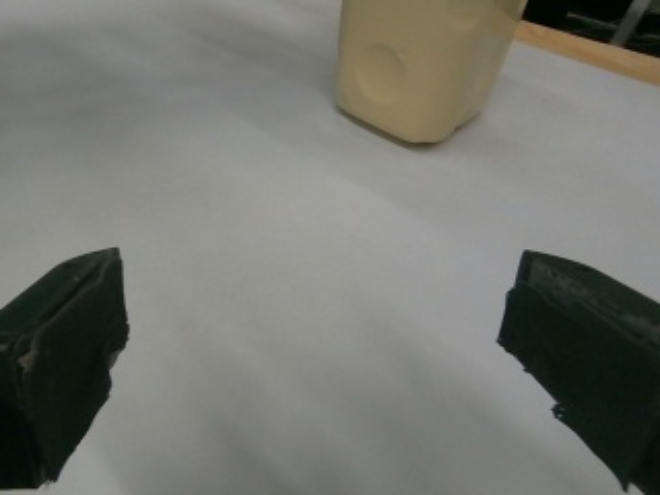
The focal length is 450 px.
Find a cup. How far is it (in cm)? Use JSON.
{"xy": [421, 62], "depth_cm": 23.1}
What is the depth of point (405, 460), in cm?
15.7
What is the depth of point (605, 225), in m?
0.229
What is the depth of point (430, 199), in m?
0.244
